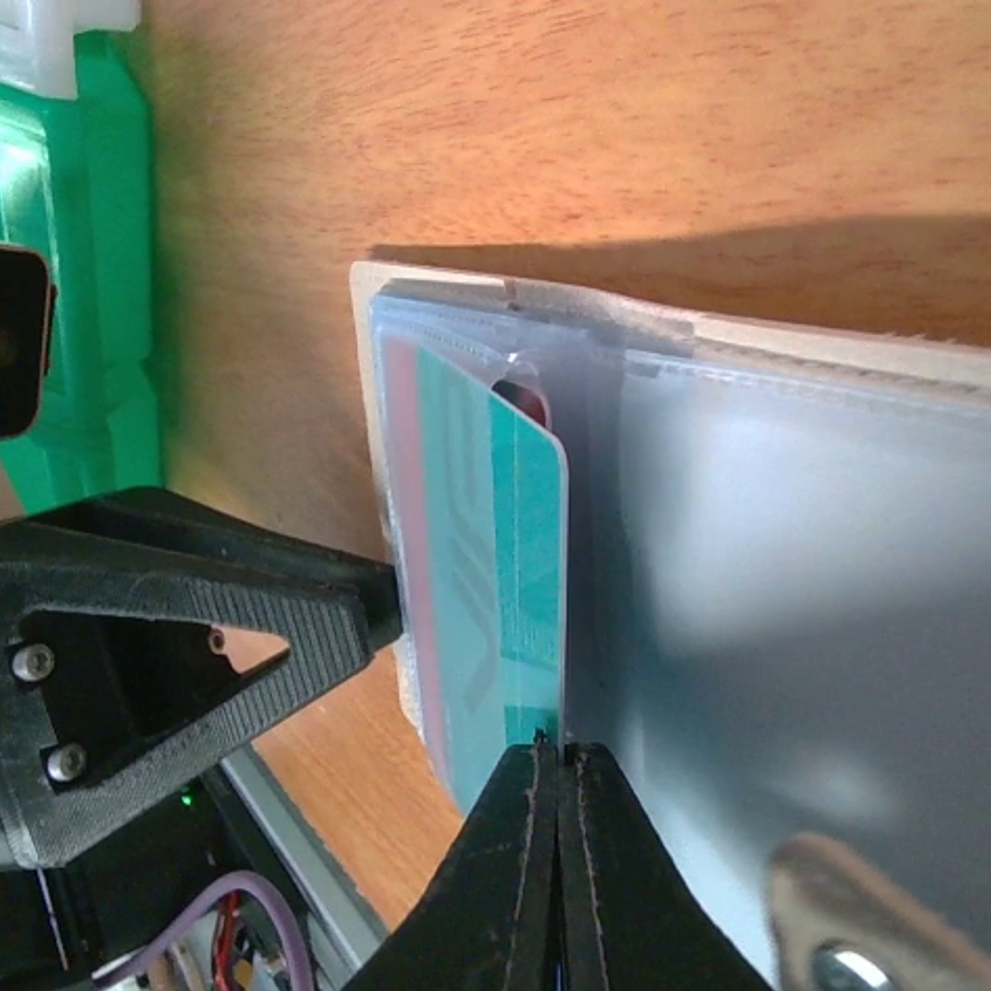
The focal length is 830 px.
Please give the horizontal and the vertical move that line up the jaws with the teal credit card. Answer in cm.
Answer: Left by 1.1 centimetres / up by 1.9 centimetres
Looking at this photo, what's the depth of the teal credit card?
a. 11.7 centimetres
b. 20.8 centimetres
Answer: a
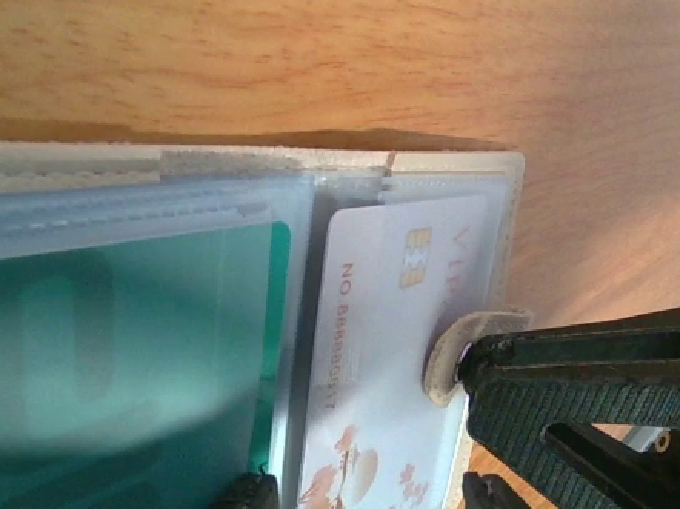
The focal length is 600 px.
Please give the horizontal and the vertical move that line up the jaws with the teal credit card.
a. right by 3.2 centimetres / up by 3.4 centimetres
b. left by 3.2 centimetres / down by 3.4 centimetres
c. right by 3.2 centimetres / down by 3.4 centimetres
d. left by 3.2 centimetres / up by 3.4 centimetres
Answer: d
Looking at this photo, what's the depth of the card holder at [99, 309]?
a. 13.4 centimetres
b. 3.0 centimetres
c. 6.4 centimetres
d. 28.4 centimetres
Answer: c
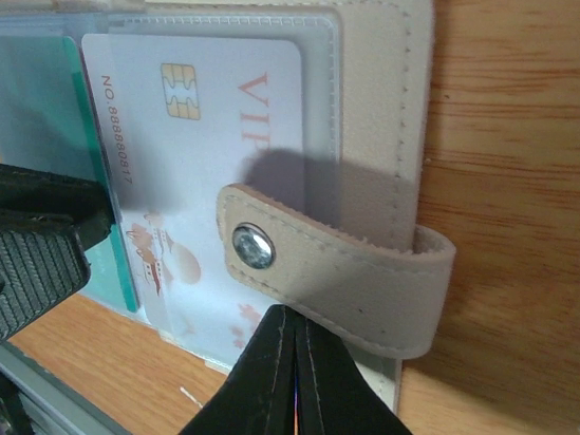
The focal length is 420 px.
Please give the horizontal and the vertical move that line up the jaws with the white card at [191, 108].
a. right by 2.1 centimetres / down by 4.8 centimetres
b. left by 2.1 centimetres / down by 4.8 centimetres
c. right by 2.1 centimetres / up by 4.8 centimetres
d. left by 2.1 centimetres / up by 4.8 centimetres
Answer: d
Looking at this photo, what's the depth of the white card?
a. 13.1 centimetres
b. 8.4 centimetres
Answer: b
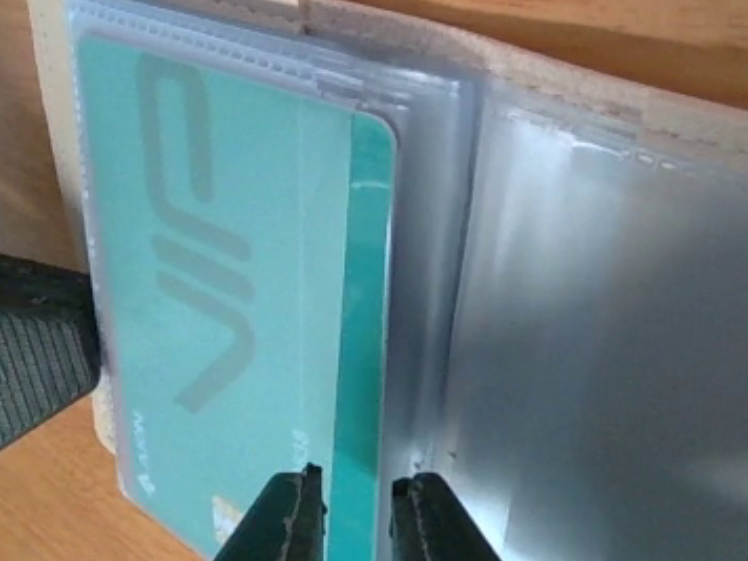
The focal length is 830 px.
Please give the horizontal and the vertical move that line up the jaws with the card holder at [709, 354].
a. left by 3.2 centimetres / up by 2.9 centimetres
b. right by 3.2 centimetres / up by 2.9 centimetres
c. right by 3.2 centimetres / down by 2.9 centimetres
d. left by 3.2 centimetres / down by 2.9 centimetres
Answer: b
Looking at this photo, what's the depth of the teal credit card?
a. 21.1 centimetres
b. 44.5 centimetres
c. 93.6 centimetres
d. 10.0 centimetres
Answer: d
